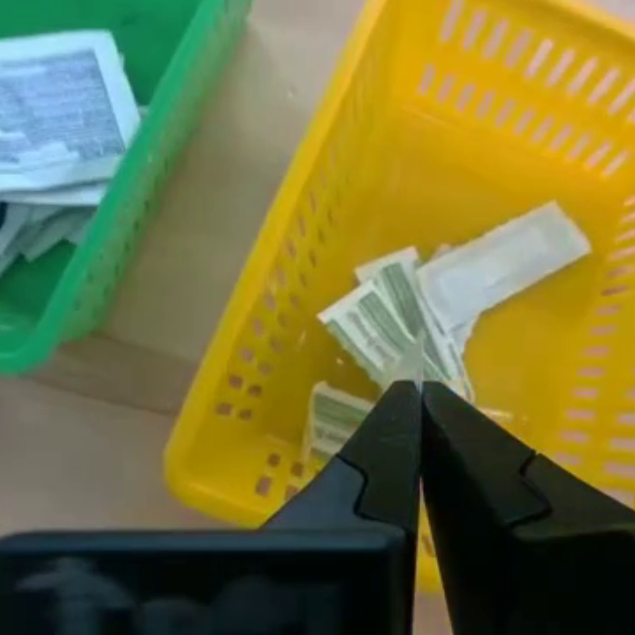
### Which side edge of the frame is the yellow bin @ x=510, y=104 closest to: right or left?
right

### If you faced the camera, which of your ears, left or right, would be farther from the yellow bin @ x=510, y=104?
right

